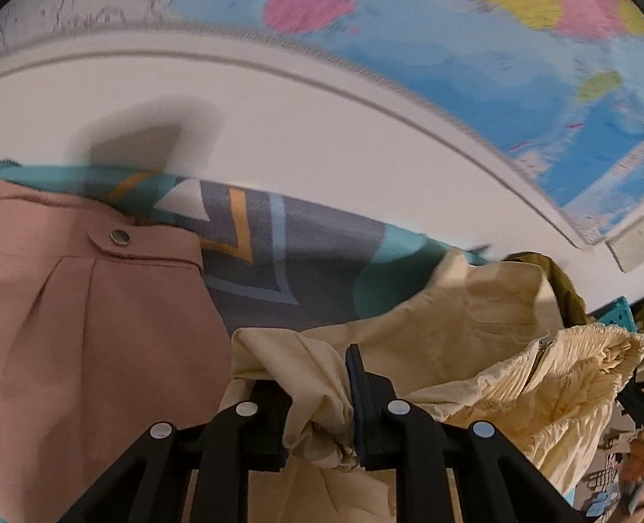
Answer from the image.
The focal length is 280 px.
Say the depth of the spot at pixel <245, 272>. (Unit: centimeters) Round it.
=> That's 23 centimeters.
Depth reading at the spot at pixel <152, 252>? (Unit: centimeters) Round it.
=> That's 17 centimeters.
In the actual world, the spot at pixel <436, 62> is how far from the spot at pixel <152, 252>? (Unit: centimeters) Round it.
=> It's about 21 centimeters.
